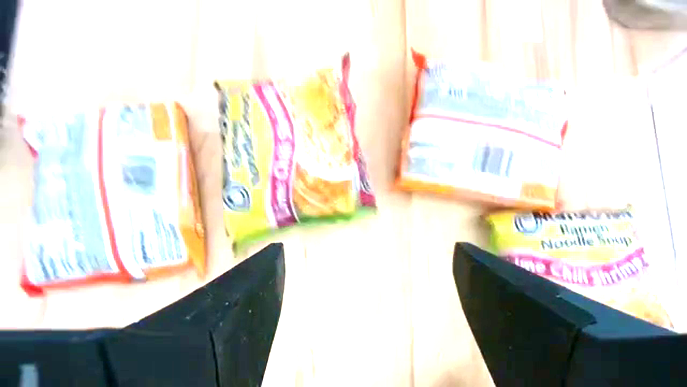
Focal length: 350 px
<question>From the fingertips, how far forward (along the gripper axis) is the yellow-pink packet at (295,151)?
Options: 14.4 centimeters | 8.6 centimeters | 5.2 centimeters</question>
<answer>14.4 centimeters</answer>
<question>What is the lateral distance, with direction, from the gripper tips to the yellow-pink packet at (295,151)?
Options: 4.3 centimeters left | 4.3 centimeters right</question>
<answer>4.3 centimeters left</answer>
